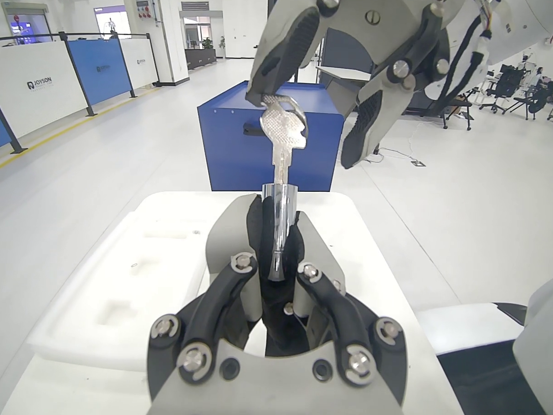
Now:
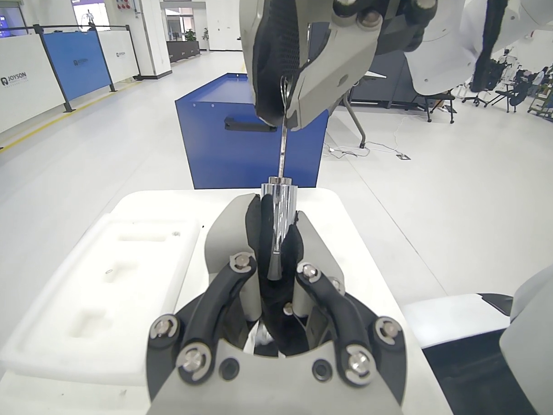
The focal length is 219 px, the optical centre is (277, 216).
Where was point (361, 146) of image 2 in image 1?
[375, 153]
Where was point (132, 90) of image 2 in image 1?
[151, 96]
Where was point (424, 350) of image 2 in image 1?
[438, 356]
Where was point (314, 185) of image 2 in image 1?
[328, 189]
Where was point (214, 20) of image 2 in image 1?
[231, 28]
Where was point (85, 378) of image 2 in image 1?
[110, 363]
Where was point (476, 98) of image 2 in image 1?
[493, 105]
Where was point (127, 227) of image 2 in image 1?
[151, 224]
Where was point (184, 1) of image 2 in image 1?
[202, 10]
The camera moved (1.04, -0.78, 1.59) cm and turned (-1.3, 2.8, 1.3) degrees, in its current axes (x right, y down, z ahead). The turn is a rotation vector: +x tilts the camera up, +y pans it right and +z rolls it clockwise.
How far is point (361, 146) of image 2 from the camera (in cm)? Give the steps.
In image 1: (375, 153)
Lens distortion: small
Corrected for the turn = (375, 153) rotated by (1.3, -2.8, -1.3) degrees = (362, 147)
Shift in x = 362 - 361 = 1 px, too small to triangulate
Depth: about 250.9 cm
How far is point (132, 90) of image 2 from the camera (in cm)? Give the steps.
In image 1: (151, 96)
Lens distortion: too large to triangulate
Depth: about 435.0 cm
